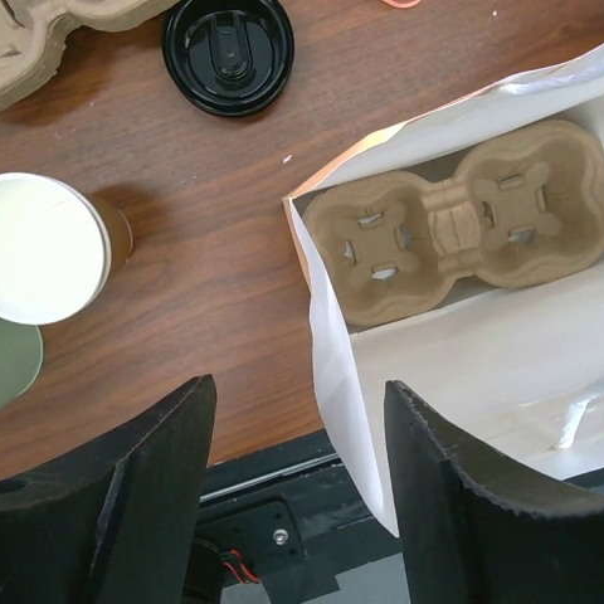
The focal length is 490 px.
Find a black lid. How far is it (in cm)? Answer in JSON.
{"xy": [229, 49], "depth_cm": 34.7}
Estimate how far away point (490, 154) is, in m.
0.330
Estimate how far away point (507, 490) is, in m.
0.070
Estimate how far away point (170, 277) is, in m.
0.398
